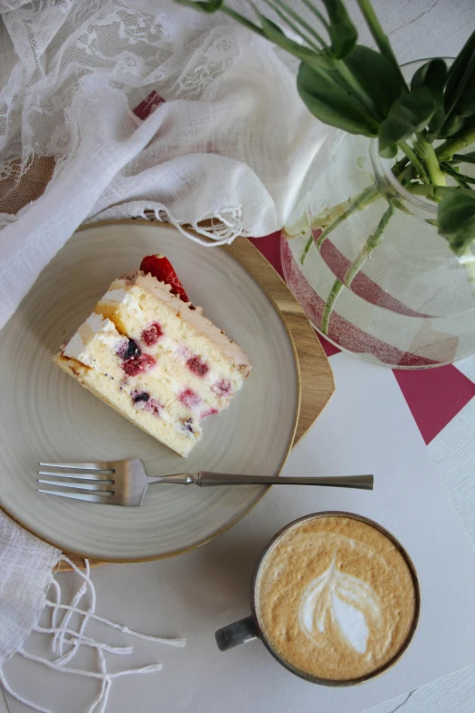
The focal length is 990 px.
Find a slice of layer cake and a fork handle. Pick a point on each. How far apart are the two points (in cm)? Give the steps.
Slice of layer cake: at (155, 356), depth ≈ 57.4 cm
Fork handle: at (283, 480), depth ≈ 55.5 cm
Difference across the image ≈ 10.1 cm
Depth difference = 57.4 − 55.5 = 1.9 cm
Total distance = √(difference across the image² + depth difference²) = √(10.1² + 1.9²) = 10.3 cm
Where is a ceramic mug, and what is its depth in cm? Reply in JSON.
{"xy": [258, 627], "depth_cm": 53.5}
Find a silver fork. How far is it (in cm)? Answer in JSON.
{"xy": [136, 480], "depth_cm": 56.3}
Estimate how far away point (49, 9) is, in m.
0.560
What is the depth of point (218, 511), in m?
0.558
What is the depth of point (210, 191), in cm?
57.5
